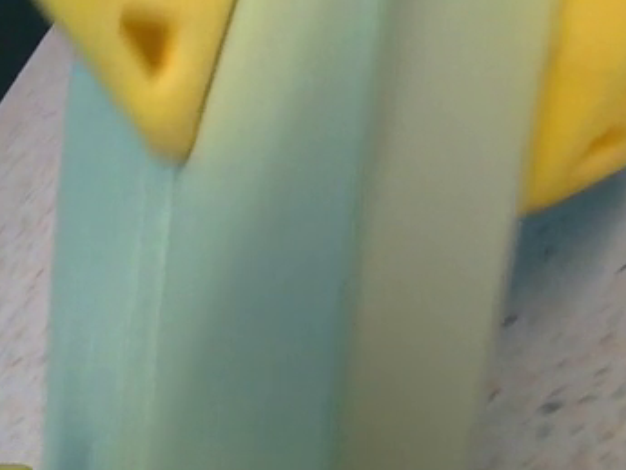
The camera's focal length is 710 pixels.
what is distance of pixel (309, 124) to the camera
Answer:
5.9 centimeters
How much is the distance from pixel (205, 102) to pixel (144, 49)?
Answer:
0.7 centimeters
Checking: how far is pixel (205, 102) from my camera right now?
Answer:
6.9 centimeters
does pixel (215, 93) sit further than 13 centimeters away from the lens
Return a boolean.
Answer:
false
